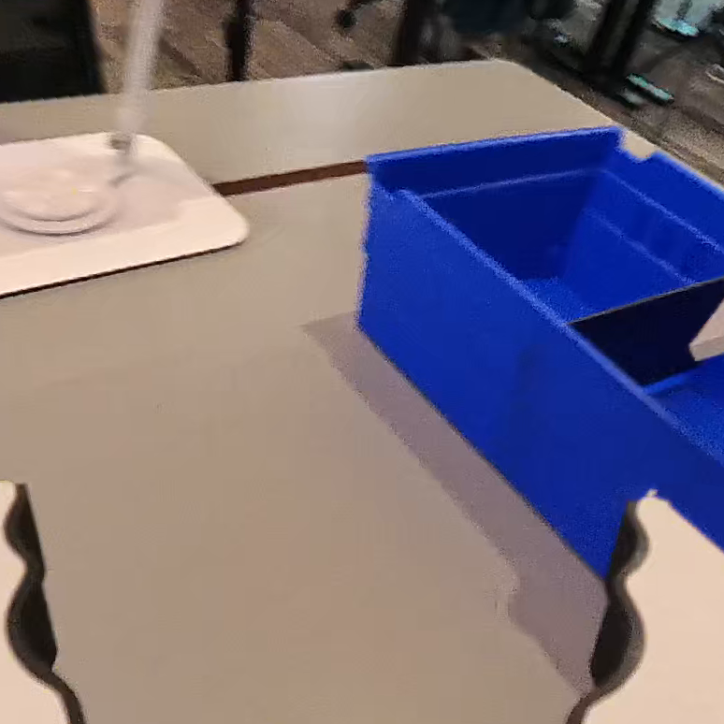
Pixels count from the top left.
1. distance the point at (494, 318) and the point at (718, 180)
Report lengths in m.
2.921 meters
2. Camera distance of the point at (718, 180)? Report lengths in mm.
2985 millimeters
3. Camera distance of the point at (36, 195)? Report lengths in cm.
52.1 centimeters
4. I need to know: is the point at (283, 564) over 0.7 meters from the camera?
no
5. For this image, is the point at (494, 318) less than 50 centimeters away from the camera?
yes
